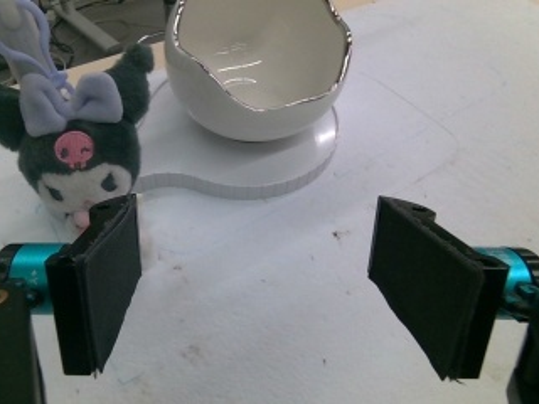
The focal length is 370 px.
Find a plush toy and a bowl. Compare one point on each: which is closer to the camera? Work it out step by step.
Plush toy: at (73, 155), depth ≈ 18.2 cm
Bowl: at (260, 68), depth ≈ 31.0 cm
Depths: 18.2 < 31.0
Answer: plush toy
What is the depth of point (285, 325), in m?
0.221
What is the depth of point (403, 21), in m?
0.454
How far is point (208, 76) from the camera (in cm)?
22.9
